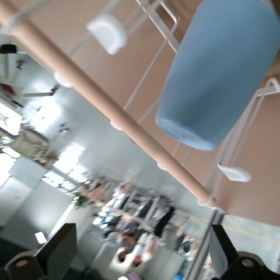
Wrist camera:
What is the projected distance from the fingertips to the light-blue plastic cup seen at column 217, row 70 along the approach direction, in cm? 0.9 cm
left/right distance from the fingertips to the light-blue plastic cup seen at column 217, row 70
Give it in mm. right by 53 mm
